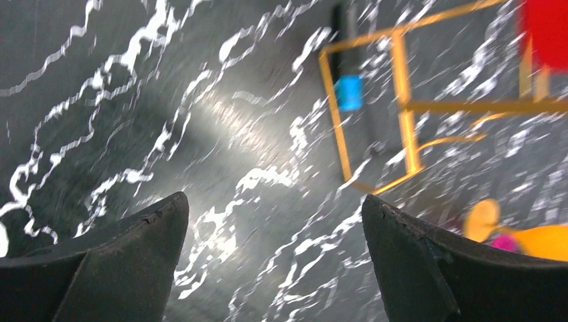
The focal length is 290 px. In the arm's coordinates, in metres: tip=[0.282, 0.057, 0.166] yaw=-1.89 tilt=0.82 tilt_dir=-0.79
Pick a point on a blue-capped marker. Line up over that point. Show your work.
Blue-capped marker: pixel (347, 86)
Spot straight below the gripper: (211, 159)
Gap right in the picture ~ 0.138 m
Gap up in the picture ~ 0.071 m
Picture right, in the arm's axes = (cos(yaw), sin(yaw)) = (cos(-1.89), sin(-1.89)) = (-0.314, -0.949)
Picture up, in the arm's axes = (-sin(yaw), cos(yaw)) = (0.949, -0.314)
Move = gap right * picture right + gap up * picture up = 0.138 * (-0.314, -0.949) + 0.071 * (0.949, -0.314) = (0.024, -0.153) m
Target = tip + move = (0.282, 0.057) + (0.024, -0.153) = (0.306, -0.096) m
Distance to move = sqrt(0.024**2 + (-0.153)**2) = 0.155 m
Lined up to begin with (within 0.02 m)? 0.155 >= 0.02, so no
